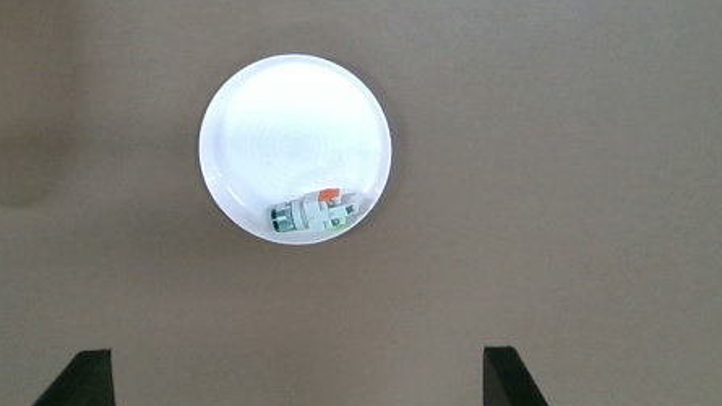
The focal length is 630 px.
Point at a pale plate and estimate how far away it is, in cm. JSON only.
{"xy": [294, 127], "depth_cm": 60.9}
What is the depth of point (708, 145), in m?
0.59
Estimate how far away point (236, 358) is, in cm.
65.1
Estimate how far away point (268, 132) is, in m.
0.61
